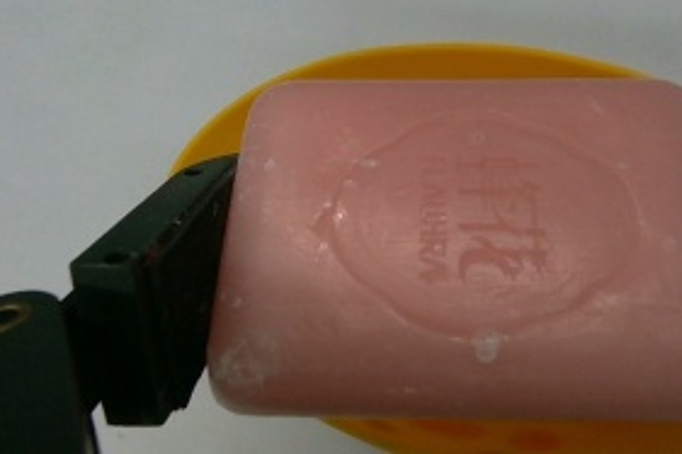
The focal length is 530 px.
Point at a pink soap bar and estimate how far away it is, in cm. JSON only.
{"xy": [481, 268], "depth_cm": 7.1}
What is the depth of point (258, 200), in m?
0.078
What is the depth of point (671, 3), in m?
0.163
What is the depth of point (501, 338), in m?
0.067
